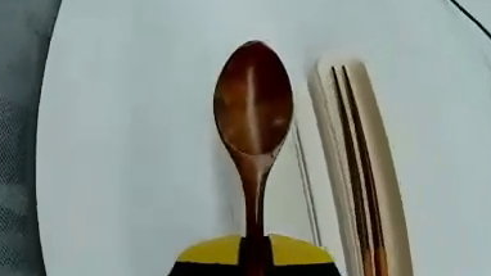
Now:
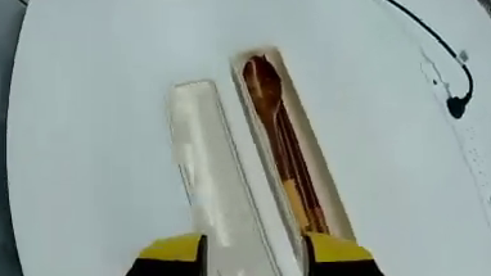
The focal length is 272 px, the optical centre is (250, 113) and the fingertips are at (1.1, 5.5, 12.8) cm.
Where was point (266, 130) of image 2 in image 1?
[343, 142]
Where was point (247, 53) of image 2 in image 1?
[330, 59]
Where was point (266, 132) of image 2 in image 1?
[343, 145]
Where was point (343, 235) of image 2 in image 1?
[400, 266]
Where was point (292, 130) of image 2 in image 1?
[364, 142]
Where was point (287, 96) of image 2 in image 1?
[364, 109]
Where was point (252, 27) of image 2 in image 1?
[321, 26]
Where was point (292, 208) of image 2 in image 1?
[355, 230]
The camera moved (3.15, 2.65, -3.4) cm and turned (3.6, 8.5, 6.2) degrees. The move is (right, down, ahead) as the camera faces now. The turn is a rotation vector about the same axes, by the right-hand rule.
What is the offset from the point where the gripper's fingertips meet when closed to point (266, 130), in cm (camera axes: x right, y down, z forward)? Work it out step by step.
In image 1: (343, 142)
Lens distortion: too large to triangulate
Depth by eye ≈ 26.3 cm
Right of the camera = (x - centre x) * depth / focal length = (266 - 250) * 26.3 / 272 = 1.5 cm
Down from the camera = (y - centre y) * depth / focal length = (130 - 113) * 26.3 / 272 = 1.6 cm
From the fingertips = (right, down, depth) - fingertips = (1.5, 1.6, 26.3) - (1.1, 5.5, 12.8) = (0.4, -3.9, 13.5) cm
If I closed now, would that point be between the fingertips? no
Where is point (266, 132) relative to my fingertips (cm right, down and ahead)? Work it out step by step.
In image 1: (343, 145)
Lens distortion: too large to triangulate
Depth by eye ≈ 26.2 cm
Right of the camera = (x - centre x) * depth / focal length = (266 - 250) * 26.2 / 272 = 1.5 cm
Down from the camera = (y - centre y) * depth / focal length = (132 - 113) * 26.2 / 272 = 1.8 cm
From the fingertips = (right, down, depth) - fingertips = (1.5, 1.8, 26.2) - (1.1, 5.5, 12.8) = (0.4, -3.7, 13.4) cm
If I closed now, would that point be between the fingertips? no
